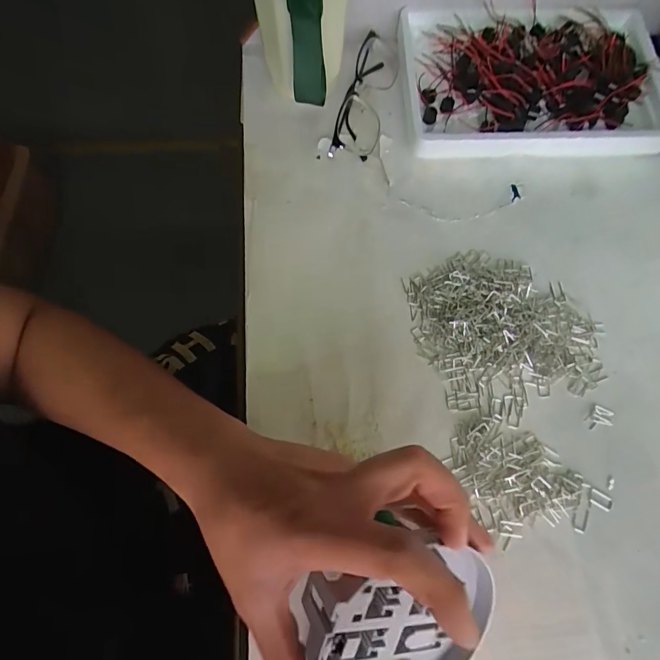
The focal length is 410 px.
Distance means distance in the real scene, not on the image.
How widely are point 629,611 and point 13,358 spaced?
0.439 metres

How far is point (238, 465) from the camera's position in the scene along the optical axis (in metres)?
0.228

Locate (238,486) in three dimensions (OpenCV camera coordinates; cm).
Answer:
(-4.8, 8.2, 21.7)

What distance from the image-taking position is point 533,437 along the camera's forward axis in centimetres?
30.0

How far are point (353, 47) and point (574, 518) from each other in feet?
1.559

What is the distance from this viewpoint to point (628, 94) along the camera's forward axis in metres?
0.381

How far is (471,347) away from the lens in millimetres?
317

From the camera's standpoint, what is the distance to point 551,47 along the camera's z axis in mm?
405

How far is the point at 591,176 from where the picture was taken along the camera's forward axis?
0.376 meters

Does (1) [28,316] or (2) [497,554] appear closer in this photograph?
(2) [497,554]

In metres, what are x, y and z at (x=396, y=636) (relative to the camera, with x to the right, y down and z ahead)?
(0.035, 0.161, 0.217)

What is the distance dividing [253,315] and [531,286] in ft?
0.738

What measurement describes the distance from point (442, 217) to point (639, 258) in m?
0.166

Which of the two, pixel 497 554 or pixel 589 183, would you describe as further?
pixel 589 183

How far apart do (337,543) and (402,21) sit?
1.524 feet

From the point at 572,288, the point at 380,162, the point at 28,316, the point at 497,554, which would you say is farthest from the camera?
the point at 380,162

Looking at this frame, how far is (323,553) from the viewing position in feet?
0.599

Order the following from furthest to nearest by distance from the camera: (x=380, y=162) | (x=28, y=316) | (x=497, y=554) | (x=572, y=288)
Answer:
(x=380, y=162) → (x=572, y=288) → (x=28, y=316) → (x=497, y=554)

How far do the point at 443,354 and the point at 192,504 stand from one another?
20.2 cm

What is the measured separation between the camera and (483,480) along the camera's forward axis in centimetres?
28.7

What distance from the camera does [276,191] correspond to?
0.353 m

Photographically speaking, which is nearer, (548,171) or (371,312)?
(371,312)

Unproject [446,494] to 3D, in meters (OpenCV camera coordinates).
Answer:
(0.055, 0.077, 0.195)
